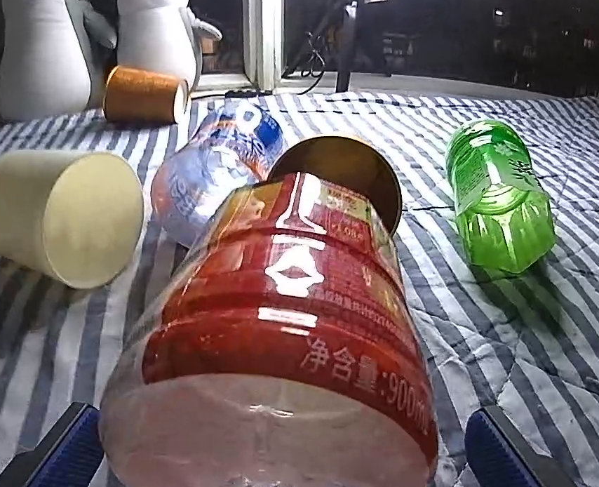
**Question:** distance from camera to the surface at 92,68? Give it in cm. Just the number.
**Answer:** 54.0

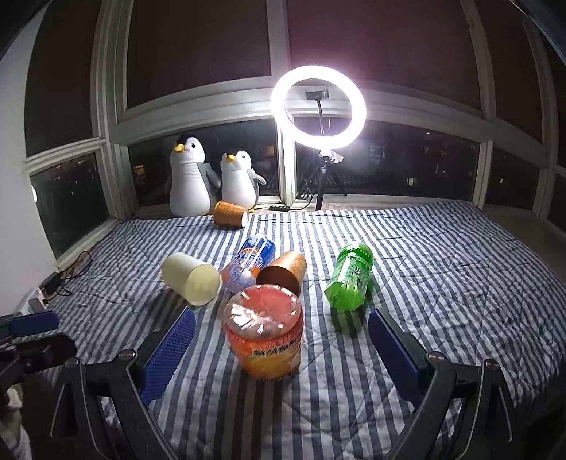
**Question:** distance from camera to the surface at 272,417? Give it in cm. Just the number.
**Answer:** 18.5

